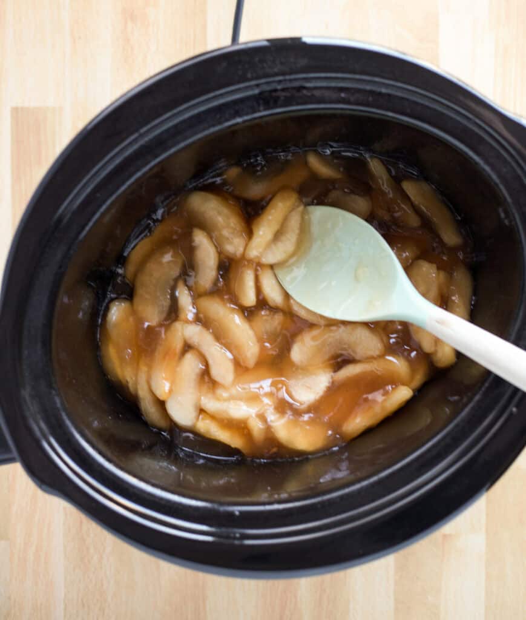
How far does the camera sit from the cooked apple slice at column 121, row 343 in meters? A rough figure will do.
0.64 m

Camera-to-spot at column 135, row 72 range in meters? A rough figure will do.
0.69 m

Camera-to-mint green spatula head at column 347, row 271 range in meters? A rough figure will do.
0.63 m

What's the distance from my viewpoint to the spot at column 292, row 322 in meters? A rough figure will do.
0.64 m

